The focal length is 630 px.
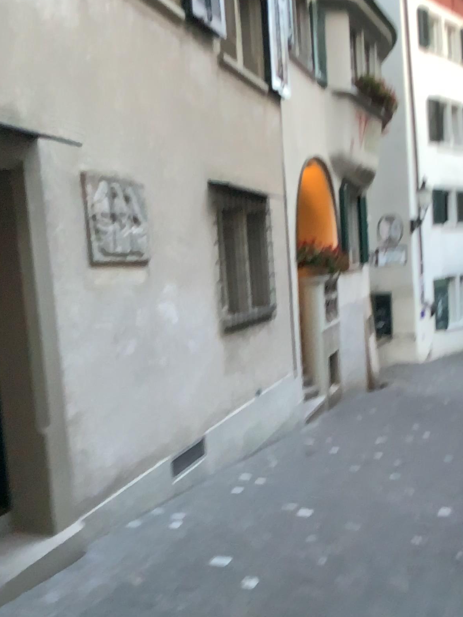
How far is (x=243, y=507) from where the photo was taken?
4895mm

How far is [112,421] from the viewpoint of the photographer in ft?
14.6

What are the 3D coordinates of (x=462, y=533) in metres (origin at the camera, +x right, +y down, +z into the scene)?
(1.61, 1.57, 4.28)

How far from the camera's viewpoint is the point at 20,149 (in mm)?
3529

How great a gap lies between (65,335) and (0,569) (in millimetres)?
1372

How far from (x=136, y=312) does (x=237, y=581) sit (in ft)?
6.87

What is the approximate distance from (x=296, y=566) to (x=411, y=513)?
4.66ft

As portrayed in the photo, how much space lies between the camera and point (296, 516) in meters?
4.70

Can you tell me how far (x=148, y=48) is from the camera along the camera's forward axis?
5024mm

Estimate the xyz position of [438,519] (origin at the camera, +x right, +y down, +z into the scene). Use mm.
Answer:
(1542, 1570, 4584)

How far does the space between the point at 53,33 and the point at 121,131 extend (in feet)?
2.84

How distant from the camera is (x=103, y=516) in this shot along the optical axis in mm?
4346

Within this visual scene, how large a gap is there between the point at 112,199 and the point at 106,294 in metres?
0.69

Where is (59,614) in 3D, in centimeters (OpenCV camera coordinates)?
(-85, 150, 306)

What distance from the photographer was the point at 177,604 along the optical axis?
10.4 feet

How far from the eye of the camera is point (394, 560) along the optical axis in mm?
3831

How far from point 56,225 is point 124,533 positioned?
2.11 meters

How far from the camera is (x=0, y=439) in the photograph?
383 centimetres
